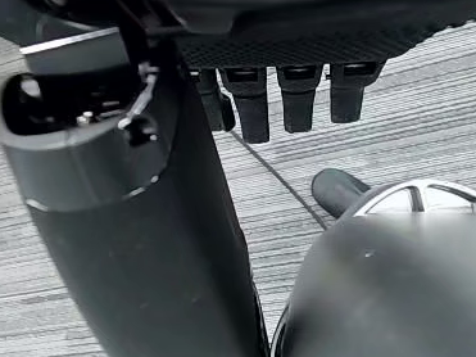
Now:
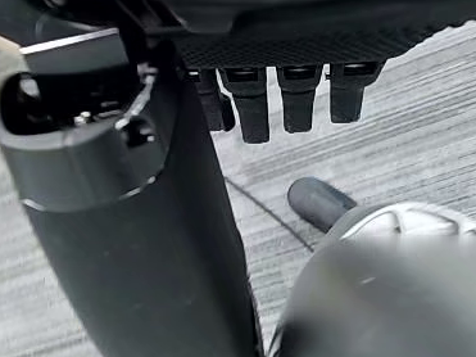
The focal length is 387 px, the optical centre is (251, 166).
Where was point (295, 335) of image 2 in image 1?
on the gripper
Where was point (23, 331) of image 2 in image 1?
[39, 279]
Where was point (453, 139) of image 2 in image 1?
out of view
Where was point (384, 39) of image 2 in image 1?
on the gripper
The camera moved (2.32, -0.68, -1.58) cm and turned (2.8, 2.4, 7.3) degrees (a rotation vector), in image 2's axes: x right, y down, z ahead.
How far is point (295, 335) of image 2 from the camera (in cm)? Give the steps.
In image 1: it moves with the camera, so can't triangulate
Depth by eye: about 10.4 cm
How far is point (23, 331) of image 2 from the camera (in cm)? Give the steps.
In image 1: (39, 279)
Lens distortion: small
With the camera's turn undone = (39, 279) rotated by (-2.8, -2.4, -7.3) degrees = (32, 331)
Disparity in x = 32 - 23 = 9 px, too small to triangulate
Depth by eye: about 66.9 cm
